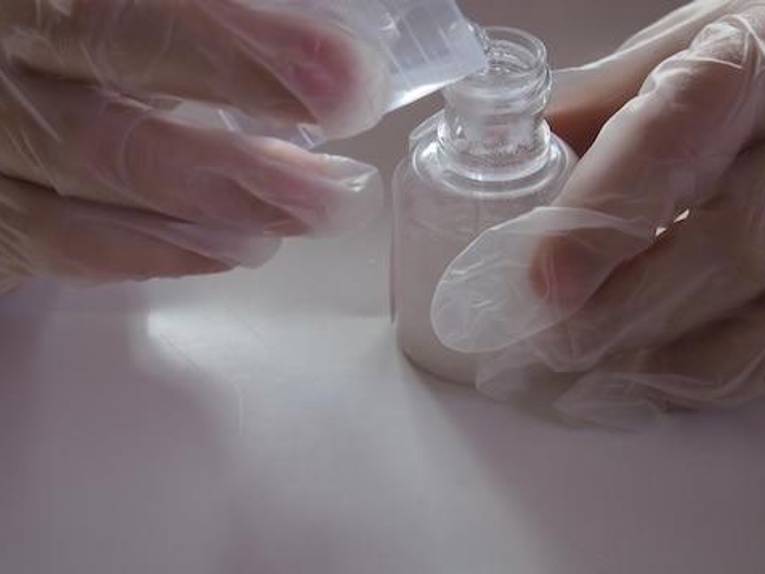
Query: Could you tell me how far apart the clear glass bottle near (x=469, y=181) and the bottle neck near (x=499, y=111) really are? (Unit: mm) Roughly is fine.
Result: 21
Query: How wide must the gripper open to fit around the bottle neck near (x=499, y=111)? (Unit: mm) Roughly is fine.
Result: 23
Query: Which would need a longer box to fit in, the bottle neck near (x=499, y=111) or the clear glass bottle near (x=469, y=181)?
Result: clear glass bottle
